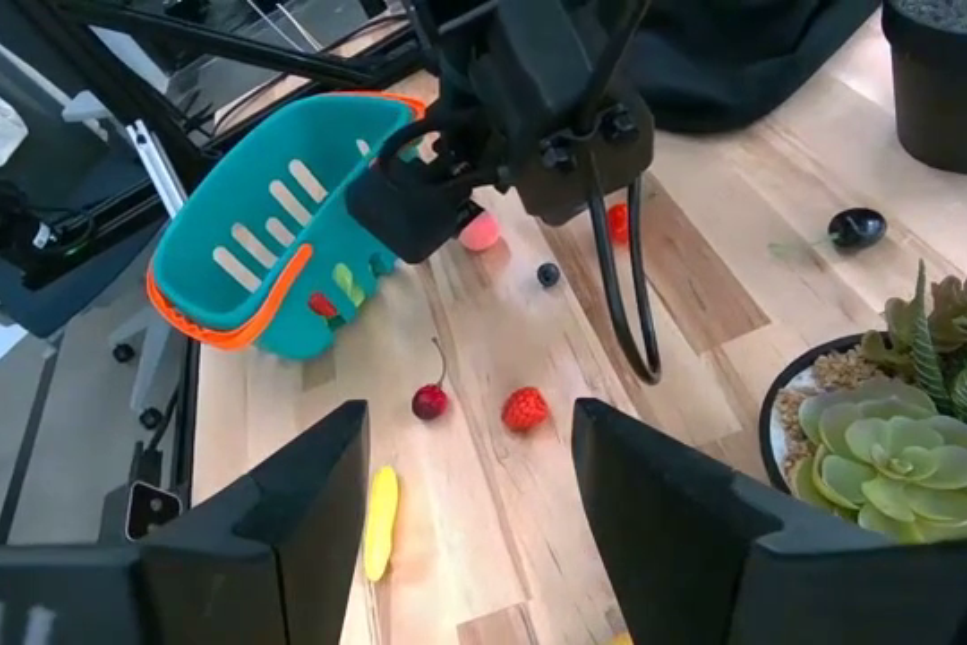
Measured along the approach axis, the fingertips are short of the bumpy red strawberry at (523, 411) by 204 millimeters.
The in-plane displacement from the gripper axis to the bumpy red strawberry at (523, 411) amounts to 48 millimeters to the right and 111 millimeters down.
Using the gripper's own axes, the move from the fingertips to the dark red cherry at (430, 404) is 6 millimeters to the left, 124 millimeters down and 236 millimeters forward.
